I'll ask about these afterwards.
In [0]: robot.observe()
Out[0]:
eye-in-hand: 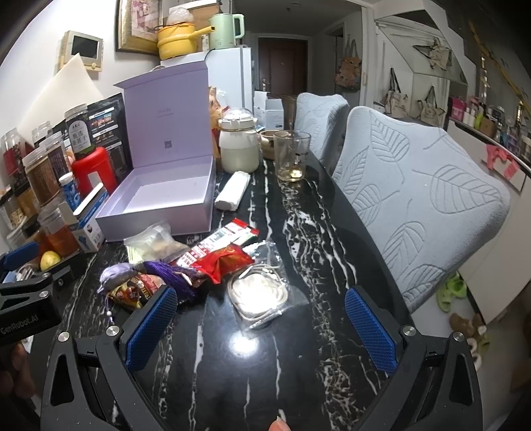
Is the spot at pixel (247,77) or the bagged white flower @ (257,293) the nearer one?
The bagged white flower @ (257,293).

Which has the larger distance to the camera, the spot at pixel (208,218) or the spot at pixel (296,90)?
The spot at pixel (296,90).

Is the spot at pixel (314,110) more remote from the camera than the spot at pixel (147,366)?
Yep.

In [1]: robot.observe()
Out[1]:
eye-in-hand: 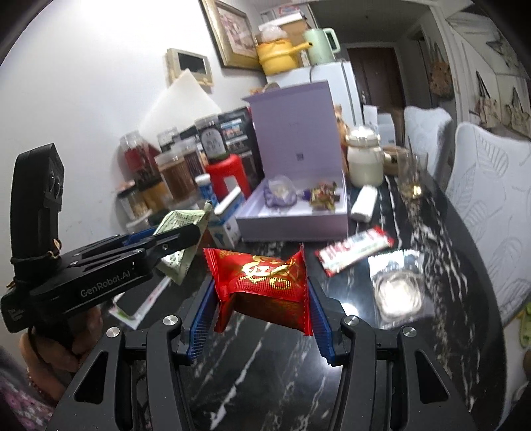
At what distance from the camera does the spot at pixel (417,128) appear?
Approximately 62.0 centimetres.

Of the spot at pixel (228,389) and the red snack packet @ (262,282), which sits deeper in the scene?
The spot at pixel (228,389).

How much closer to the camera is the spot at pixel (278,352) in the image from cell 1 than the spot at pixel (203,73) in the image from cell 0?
14.2 centimetres.

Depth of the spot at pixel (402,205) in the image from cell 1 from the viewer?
Approximately 39.0 centimetres.

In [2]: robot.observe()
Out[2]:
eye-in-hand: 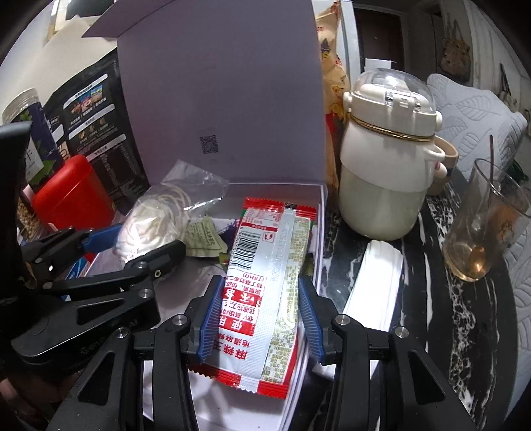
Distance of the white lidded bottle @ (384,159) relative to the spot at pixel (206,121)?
Approximately 16.1 centimetres.

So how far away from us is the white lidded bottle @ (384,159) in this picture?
Approximately 13.0 centimetres.

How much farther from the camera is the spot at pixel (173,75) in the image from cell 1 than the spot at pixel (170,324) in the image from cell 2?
43.1 centimetres.

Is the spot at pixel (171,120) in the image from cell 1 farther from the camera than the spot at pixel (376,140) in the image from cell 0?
Yep.

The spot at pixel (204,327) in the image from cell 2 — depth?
Approximately 7.5 centimetres.

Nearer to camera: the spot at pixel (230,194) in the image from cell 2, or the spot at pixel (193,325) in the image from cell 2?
The spot at pixel (193,325) in the image from cell 2.

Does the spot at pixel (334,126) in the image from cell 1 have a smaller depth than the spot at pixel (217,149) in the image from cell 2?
Nope.

